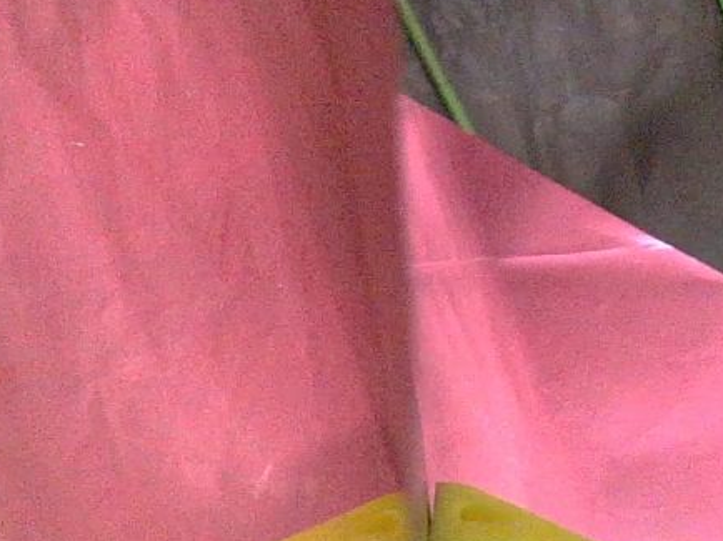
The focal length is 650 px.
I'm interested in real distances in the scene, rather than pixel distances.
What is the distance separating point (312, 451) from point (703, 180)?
0.387ft

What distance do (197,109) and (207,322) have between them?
0.05 meters

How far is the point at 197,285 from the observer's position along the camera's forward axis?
164 mm

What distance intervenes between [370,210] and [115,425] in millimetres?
82

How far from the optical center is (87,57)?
0.547 feet

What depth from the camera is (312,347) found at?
6.27 inches

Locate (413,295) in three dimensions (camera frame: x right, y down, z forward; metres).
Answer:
(0.012, 0.006, 0.151)

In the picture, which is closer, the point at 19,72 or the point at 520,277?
the point at 520,277

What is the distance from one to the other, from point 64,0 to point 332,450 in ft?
0.42

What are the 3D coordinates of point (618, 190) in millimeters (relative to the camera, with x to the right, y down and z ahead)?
(64, -20, 157)

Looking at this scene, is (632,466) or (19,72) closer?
(632,466)

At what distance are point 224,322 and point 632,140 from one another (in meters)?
0.11

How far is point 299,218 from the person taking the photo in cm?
16.1

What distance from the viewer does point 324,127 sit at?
16.1 cm

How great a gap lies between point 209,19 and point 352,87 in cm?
3.9

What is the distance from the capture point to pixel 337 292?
159mm

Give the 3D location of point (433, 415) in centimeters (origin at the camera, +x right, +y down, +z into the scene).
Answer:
(1.7, 3.3, 14.8)

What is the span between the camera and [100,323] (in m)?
0.17

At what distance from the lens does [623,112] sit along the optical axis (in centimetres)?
15.8

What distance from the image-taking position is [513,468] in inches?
5.70
